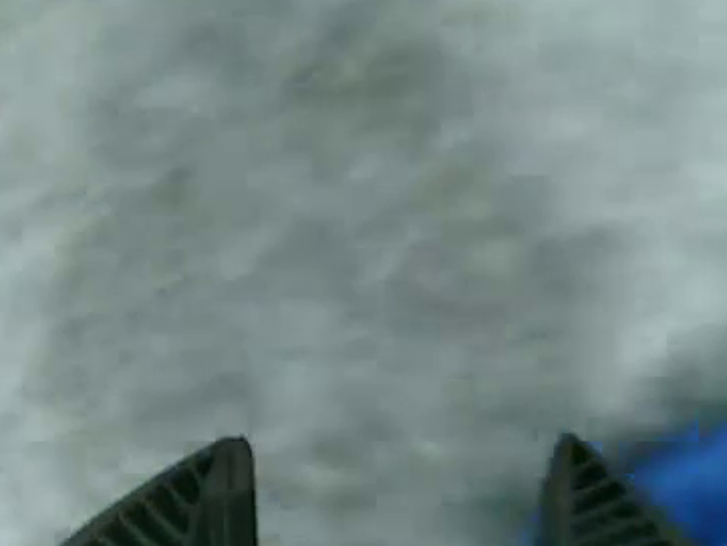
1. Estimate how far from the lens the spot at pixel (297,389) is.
131 mm
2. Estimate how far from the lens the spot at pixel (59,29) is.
126 mm
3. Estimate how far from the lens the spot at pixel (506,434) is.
132 mm
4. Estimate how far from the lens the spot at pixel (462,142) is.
129 mm
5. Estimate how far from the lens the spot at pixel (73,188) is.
128 mm
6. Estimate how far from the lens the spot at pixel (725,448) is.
124 mm
